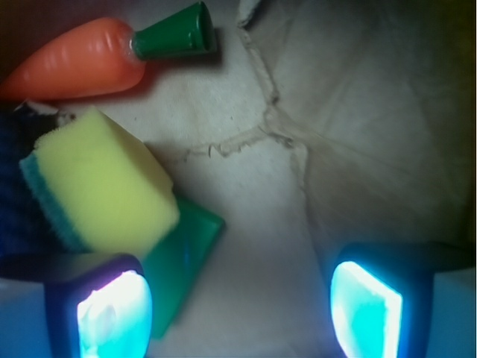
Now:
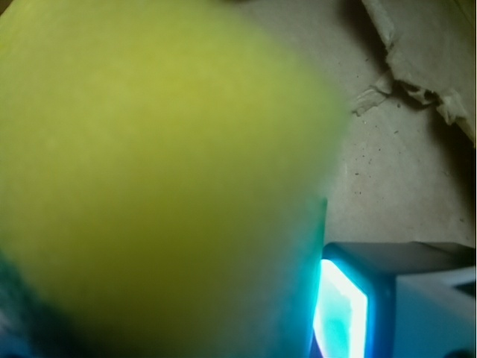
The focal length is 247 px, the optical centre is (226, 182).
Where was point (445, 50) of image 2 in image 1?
[332, 95]
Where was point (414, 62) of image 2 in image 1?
[289, 113]
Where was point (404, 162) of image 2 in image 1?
[270, 183]
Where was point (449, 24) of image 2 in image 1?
[350, 65]
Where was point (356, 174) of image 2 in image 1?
[238, 186]
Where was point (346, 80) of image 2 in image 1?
[245, 117]
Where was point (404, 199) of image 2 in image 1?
[264, 206]
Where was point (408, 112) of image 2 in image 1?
[283, 147]
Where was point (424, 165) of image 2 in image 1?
[284, 186]
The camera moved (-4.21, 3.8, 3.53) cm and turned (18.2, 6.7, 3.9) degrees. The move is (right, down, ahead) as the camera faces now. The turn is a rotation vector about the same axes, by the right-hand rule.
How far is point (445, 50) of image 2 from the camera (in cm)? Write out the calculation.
Match in image 1: (332, 95)
Lens distortion: too large to triangulate
Depth ≈ 7.0 cm
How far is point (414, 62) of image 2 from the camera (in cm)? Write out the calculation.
Match in image 1: (289, 113)
Lens distortion: too large to triangulate
Depth ≈ 6.6 cm
